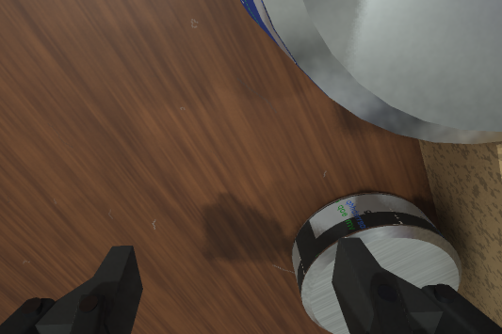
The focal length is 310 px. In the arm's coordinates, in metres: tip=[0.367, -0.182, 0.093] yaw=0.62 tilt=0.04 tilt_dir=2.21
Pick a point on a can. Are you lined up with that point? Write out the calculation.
Can: at (386, 240)
Spot straight below the gripper: (232, 162)
Offset right in the image ≈ 0.072 m
Offset up in the image ≈ -0.026 m
Image right, in the arm's axes = (cos(yaw), sin(yaw)) = (cos(0.62), sin(0.62)) = (0.814, 0.581)
Image up, in the arm's axes = (-sin(yaw), cos(yaw)) = (-0.581, 0.814)
Move = offset right · image right + offset up · image up = 0.072 · (0.814, 0.581) + (-0.026) · (-0.581, 0.814) = (0.074, 0.021) m
Target = tip + move = (0.367, -0.182) + (0.074, 0.021) = (0.441, -0.161) m
Distance to move = √(0.074² + 0.021²) = 0.077 m
Lined up (within 0.02 m)? 0.077 ≥ 0.02, so no
